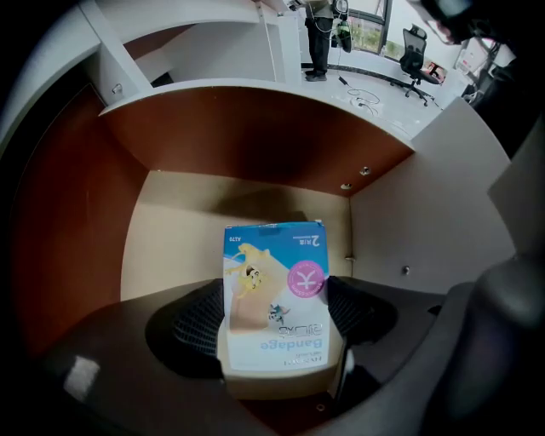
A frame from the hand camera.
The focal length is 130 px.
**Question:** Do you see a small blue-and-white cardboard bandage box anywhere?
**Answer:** yes

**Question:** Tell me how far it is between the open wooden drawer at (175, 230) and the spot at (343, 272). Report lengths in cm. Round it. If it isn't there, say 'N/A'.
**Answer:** 21 cm

